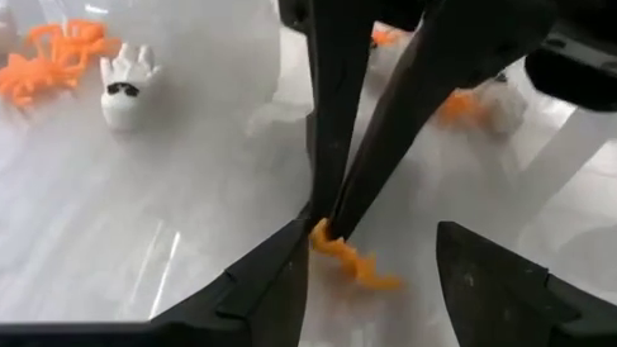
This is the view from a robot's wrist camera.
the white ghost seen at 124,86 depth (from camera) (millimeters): 127
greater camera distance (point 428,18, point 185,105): point 185,105
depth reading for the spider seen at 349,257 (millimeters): 113
